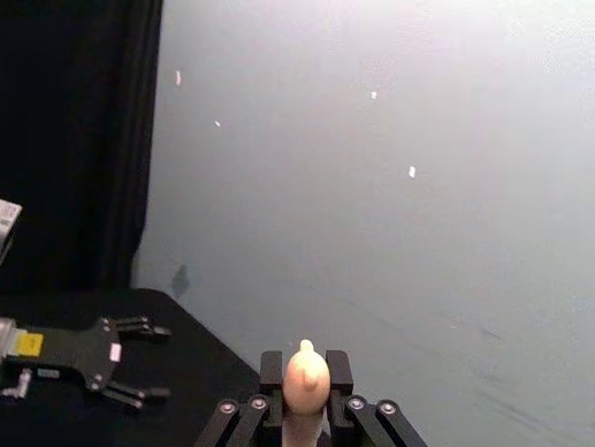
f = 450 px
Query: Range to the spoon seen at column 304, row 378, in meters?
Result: It's roughly 0.14 meters from the lens.
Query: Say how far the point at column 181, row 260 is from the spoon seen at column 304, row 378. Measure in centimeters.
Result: That's roughly 82 centimeters.
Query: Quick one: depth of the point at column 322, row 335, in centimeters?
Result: The depth is 62 centimeters.
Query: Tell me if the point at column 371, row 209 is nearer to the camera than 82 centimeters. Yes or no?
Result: yes
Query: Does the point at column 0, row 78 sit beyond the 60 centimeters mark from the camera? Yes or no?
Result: yes
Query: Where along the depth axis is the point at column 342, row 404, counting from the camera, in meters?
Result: It's about 0.14 meters away.
